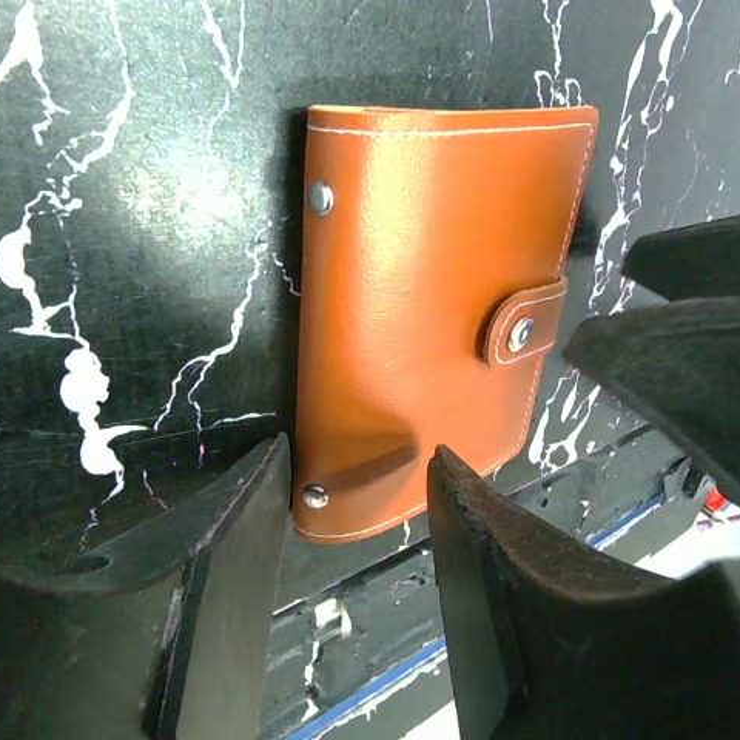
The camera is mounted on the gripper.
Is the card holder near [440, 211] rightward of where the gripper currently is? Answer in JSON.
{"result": true}
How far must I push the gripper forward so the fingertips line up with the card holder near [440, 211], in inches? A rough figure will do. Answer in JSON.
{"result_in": 1}
